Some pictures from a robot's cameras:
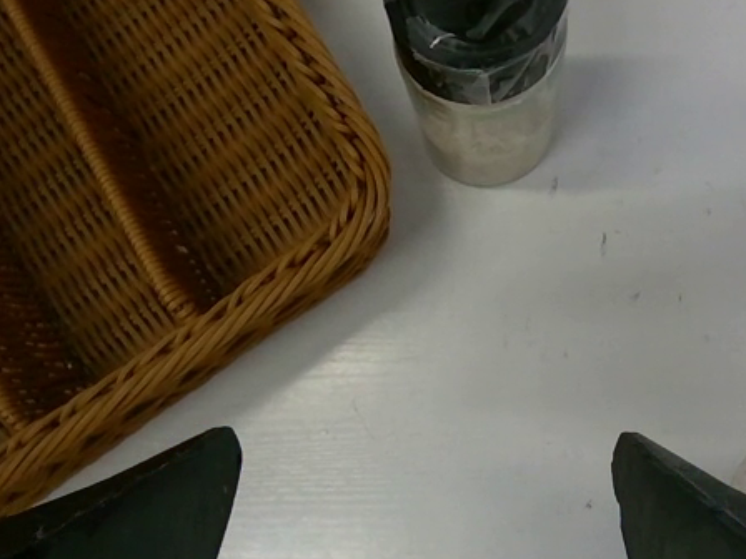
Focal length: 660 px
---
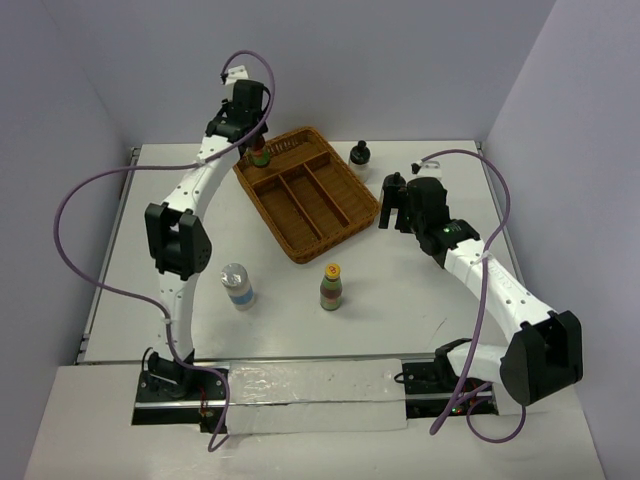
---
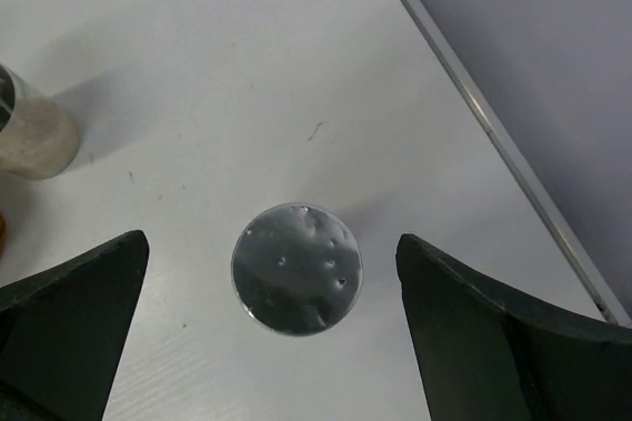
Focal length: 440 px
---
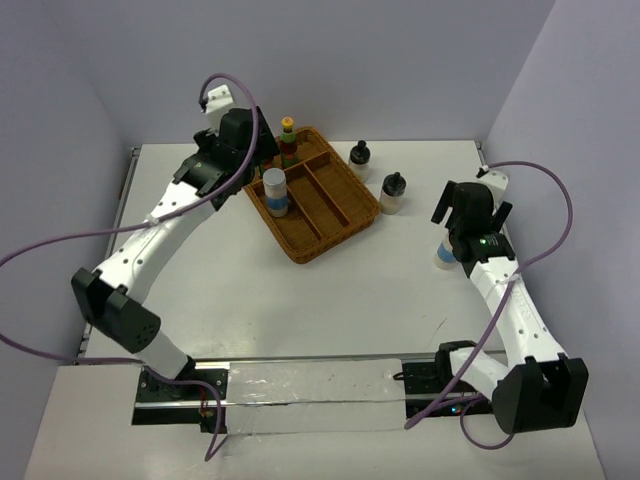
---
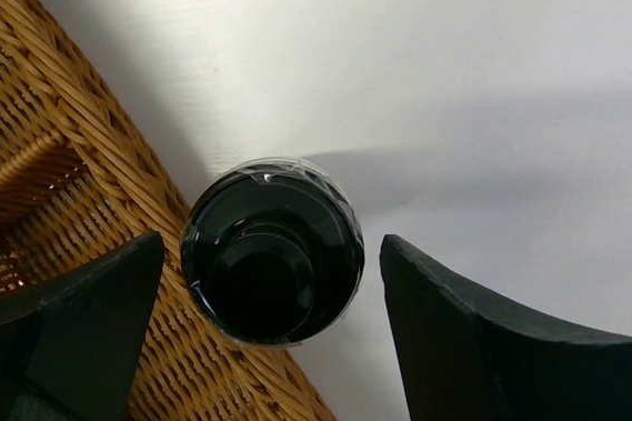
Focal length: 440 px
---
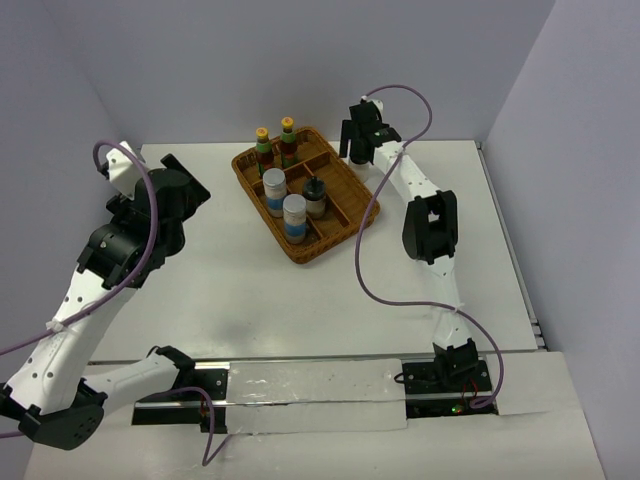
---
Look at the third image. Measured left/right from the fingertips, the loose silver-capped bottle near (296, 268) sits 10 millimeters to the right.
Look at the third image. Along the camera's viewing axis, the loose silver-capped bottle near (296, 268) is 184 millimeters out.
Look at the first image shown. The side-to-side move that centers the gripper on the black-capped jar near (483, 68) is 16 millimeters to the right.
